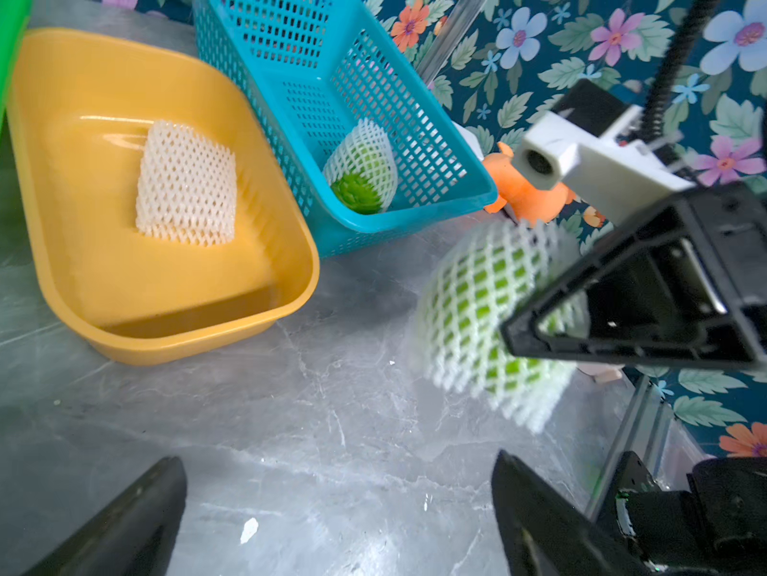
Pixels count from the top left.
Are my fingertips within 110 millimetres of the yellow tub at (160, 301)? Nope.
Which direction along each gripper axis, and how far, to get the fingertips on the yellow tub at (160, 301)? 137 millimetres to the left / 27 millimetres down / 148 millimetres forward.
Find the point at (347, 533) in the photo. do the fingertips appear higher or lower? Higher.
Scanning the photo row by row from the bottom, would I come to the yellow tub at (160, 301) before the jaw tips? Nope.
